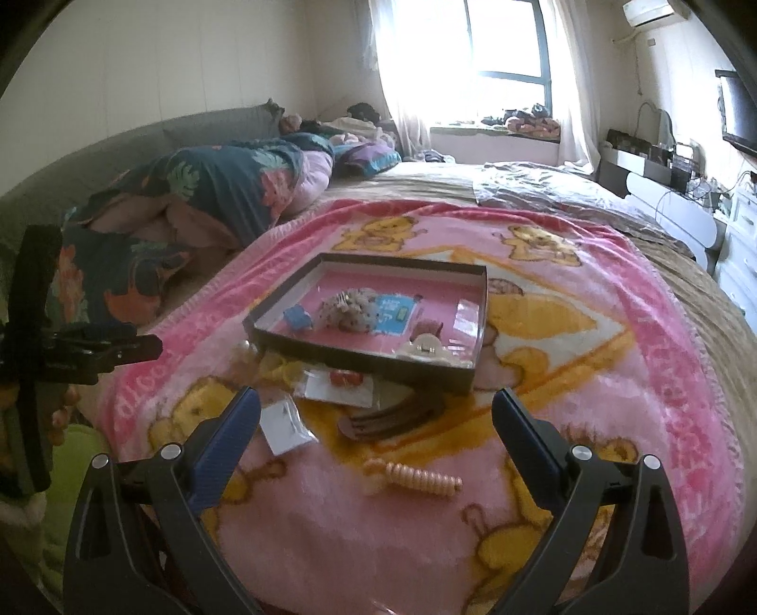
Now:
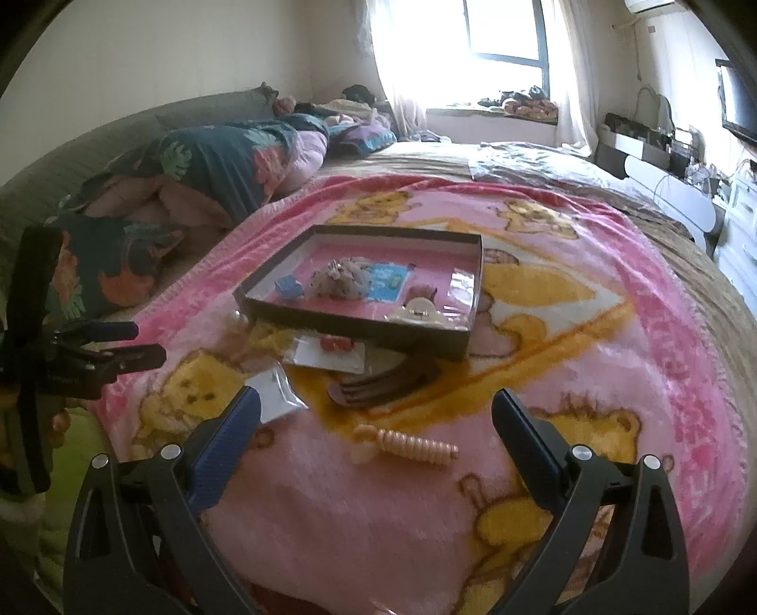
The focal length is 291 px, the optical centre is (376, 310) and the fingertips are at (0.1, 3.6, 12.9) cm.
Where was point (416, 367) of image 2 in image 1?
[423, 401]
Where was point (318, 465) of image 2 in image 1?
[329, 495]
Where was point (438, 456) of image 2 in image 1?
[443, 488]
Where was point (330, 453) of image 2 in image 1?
[340, 485]
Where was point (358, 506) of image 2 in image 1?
[367, 534]
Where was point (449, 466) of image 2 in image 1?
[453, 498]
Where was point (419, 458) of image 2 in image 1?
[425, 489]
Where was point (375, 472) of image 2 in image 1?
[383, 503]
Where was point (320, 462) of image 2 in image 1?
[330, 493]
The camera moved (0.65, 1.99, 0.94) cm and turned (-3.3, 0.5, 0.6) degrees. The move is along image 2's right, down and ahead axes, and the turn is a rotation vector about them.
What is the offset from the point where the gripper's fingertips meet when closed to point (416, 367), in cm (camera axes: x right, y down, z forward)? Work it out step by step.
Match in image 1: (423, 401)
Lens distortion: too large to triangulate
Depth by eye ≈ 27.7 cm
Right of the camera = (x - centre x) × depth / focal length = (416 - 376) × 27.7 / 291 = 3.8 cm
Down from the camera = (y - centre y) × depth / focal length = (367 - 310) × 27.7 / 291 = 5.4 cm
From the fingertips = (right, down, depth) - fingertips = (3.8, 5.4, 27.7) - (0.1, 3.6, 12.9) = (3.7, 1.8, 14.8) cm
Between the fingers? no
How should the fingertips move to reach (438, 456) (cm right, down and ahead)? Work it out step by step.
Match in image 1: (443, 488)
Lens distortion: too large to triangulate
Depth by eye ≈ 18.8 cm
Right of the camera ≈ 4.5 cm
Down from the camera ≈ 10.5 cm
From the fingertips = (right, down, depth) - fingertips = (4.5, 10.5, 18.8) - (0.1, 3.6, 12.9) = (4.4, 6.9, 5.9) cm
Between the fingers? no
